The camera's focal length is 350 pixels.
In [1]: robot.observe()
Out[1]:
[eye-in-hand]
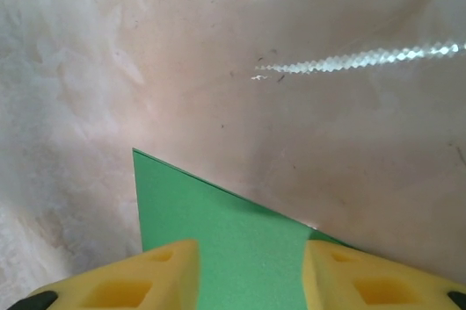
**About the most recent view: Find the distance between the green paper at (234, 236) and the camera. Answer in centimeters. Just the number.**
10.4

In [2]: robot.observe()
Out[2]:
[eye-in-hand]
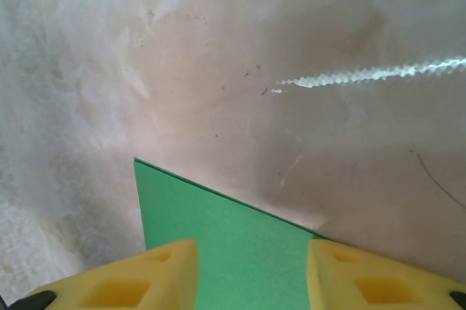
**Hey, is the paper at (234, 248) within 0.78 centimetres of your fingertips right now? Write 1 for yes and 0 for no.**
0

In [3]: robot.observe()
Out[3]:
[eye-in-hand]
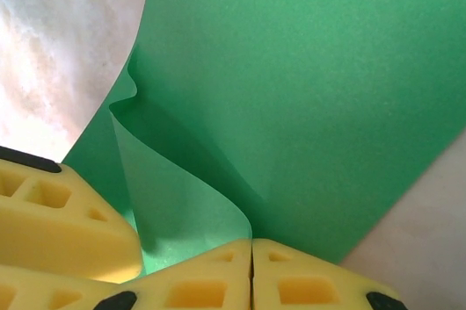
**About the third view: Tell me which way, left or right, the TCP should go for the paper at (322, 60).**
right

